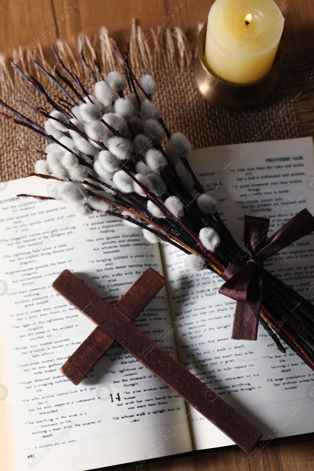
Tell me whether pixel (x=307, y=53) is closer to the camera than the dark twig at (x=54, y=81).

No.

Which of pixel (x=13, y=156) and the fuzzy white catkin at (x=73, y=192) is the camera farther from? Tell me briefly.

pixel (x=13, y=156)

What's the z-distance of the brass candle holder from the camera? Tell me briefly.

Estimated at 37.6 cm.

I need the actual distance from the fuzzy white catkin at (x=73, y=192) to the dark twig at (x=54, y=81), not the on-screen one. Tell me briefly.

Best guess: 8.0 cm.

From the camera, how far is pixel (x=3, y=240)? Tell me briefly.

The camera is 37.5 cm from pixel (x=3, y=240).

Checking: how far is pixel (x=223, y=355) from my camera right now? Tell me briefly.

Around 35.4 cm.

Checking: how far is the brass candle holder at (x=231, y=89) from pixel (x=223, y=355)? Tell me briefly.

roughly 21.1 cm

